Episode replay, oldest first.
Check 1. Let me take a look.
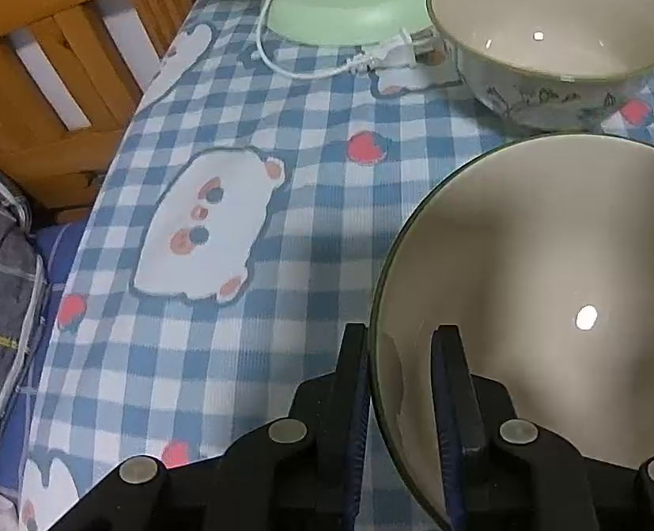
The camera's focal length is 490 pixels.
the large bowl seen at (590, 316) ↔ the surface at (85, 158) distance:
72.7 centimetres
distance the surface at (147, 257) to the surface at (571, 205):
20.9 centimetres
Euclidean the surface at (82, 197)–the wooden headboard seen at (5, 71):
27.6 centimetres
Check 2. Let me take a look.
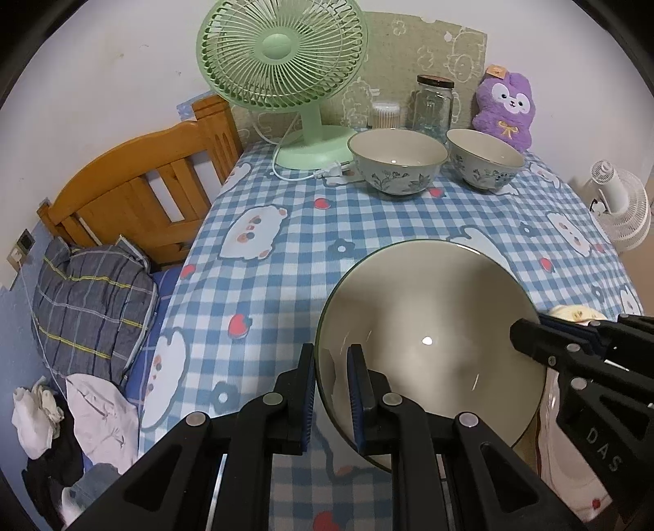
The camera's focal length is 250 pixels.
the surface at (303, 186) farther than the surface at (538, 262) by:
11.1 centimetres
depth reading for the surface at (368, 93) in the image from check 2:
40.6 centimetres
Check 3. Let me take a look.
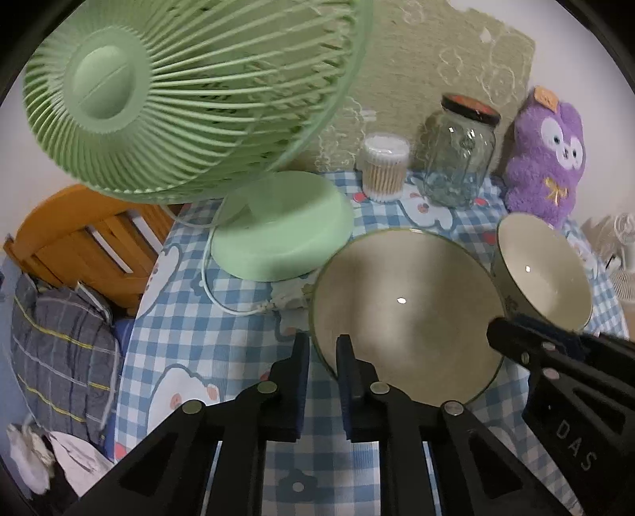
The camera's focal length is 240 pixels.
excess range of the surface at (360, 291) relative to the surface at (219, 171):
5.6 centimetres
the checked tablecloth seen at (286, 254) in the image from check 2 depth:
26.7 centimetres
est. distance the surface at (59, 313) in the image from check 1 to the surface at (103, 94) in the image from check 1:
41.7 centimetres
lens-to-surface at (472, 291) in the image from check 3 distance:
14.8 centimetres
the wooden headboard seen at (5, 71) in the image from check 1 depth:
52.7 centimetres
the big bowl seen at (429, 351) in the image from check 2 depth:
14.7 centimetres
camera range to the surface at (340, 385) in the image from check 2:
11.0 centimetres
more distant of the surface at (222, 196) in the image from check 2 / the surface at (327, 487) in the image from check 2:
The surface at (222, 196) in the image from check 2
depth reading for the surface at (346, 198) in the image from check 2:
31.9 centimetres
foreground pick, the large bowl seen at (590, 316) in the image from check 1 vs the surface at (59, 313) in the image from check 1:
The large bowl seen at (590, 316) in the image from check 1
